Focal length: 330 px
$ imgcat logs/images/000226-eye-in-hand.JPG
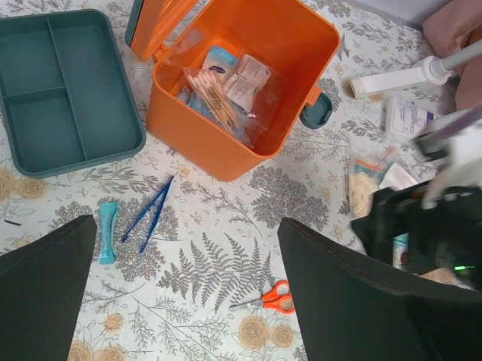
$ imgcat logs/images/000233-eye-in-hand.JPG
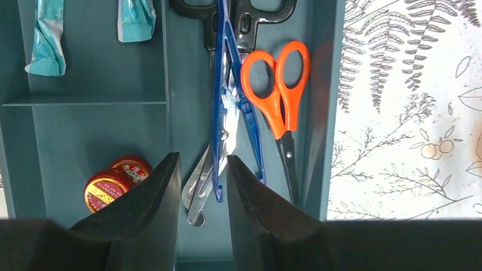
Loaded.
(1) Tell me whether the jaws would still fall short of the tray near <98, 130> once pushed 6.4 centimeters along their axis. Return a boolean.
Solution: False
